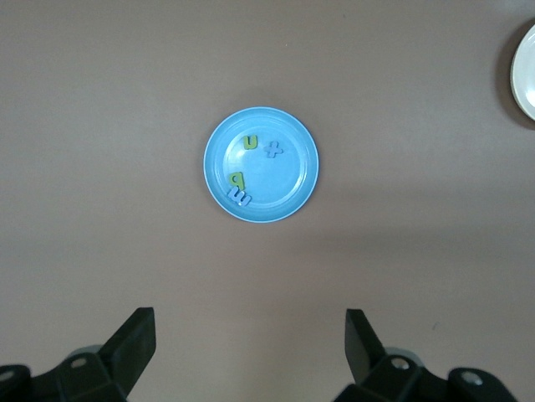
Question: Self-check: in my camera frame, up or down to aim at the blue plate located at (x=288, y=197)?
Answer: Up

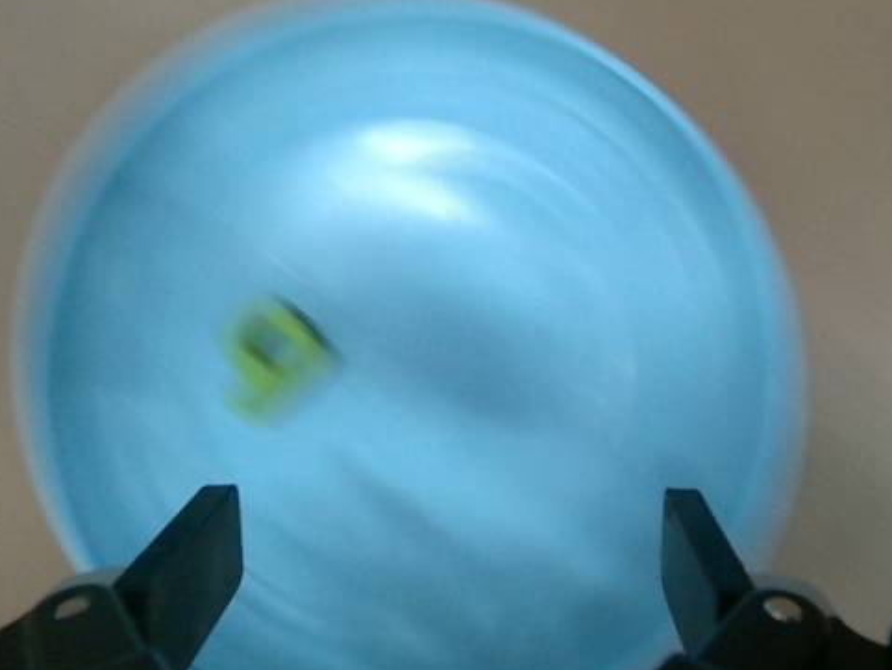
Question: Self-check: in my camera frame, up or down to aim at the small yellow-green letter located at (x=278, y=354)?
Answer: Up

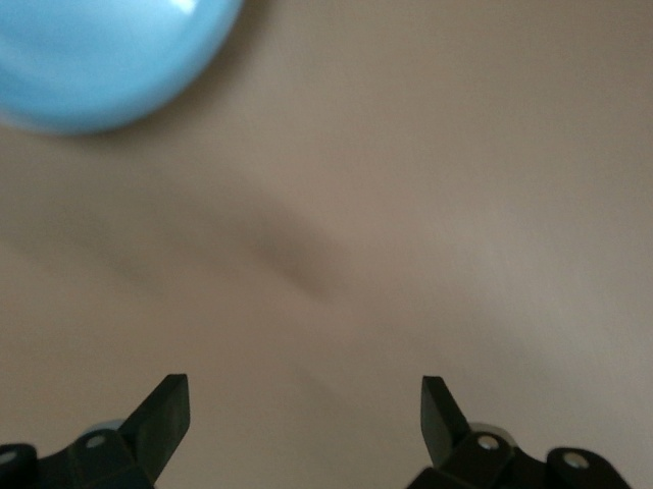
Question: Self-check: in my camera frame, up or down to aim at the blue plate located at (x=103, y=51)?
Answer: Up

